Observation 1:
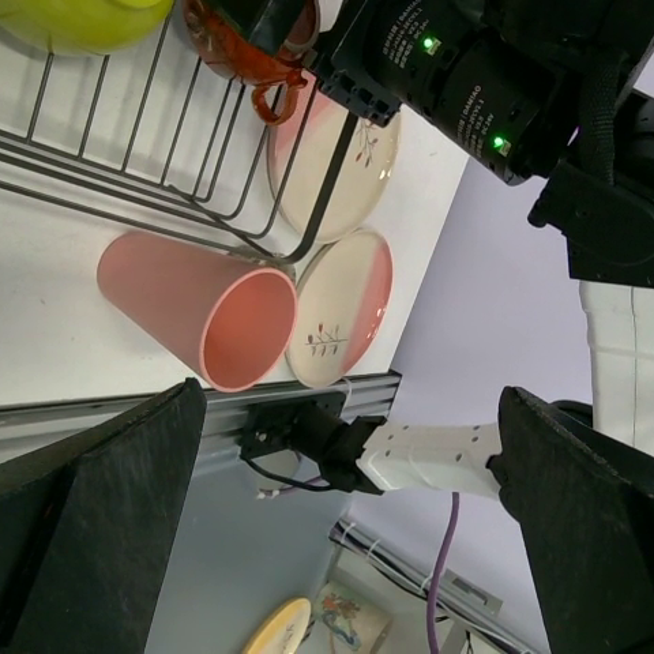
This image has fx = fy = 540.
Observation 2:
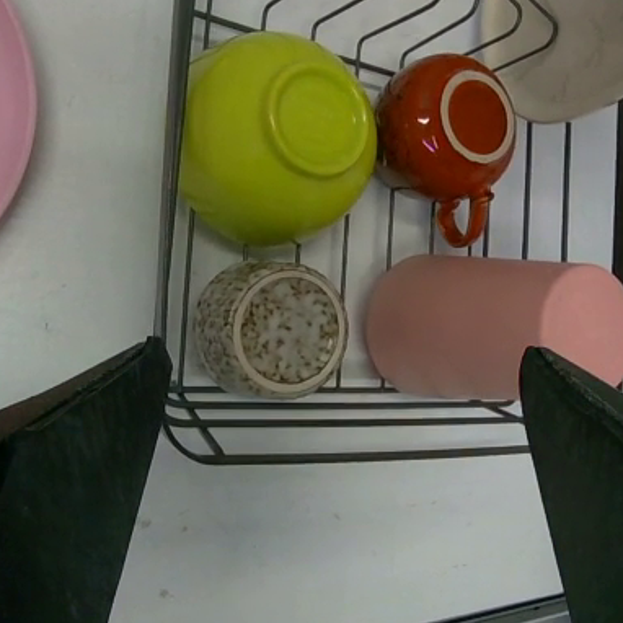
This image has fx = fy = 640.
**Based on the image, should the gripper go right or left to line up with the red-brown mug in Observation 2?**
right

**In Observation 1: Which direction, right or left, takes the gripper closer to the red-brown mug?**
left

